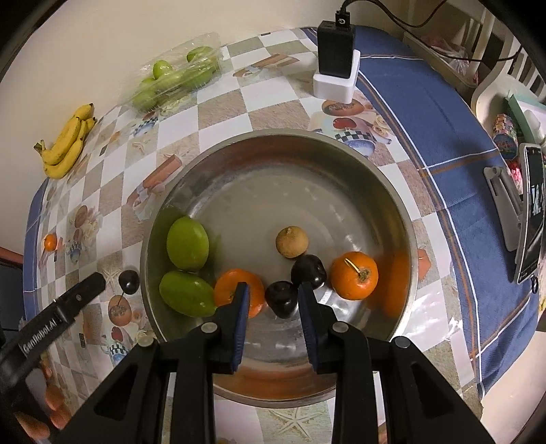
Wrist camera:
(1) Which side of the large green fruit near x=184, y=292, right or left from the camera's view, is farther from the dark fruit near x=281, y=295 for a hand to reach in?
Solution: Left
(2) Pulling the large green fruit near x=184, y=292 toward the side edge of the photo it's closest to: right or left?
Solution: Left
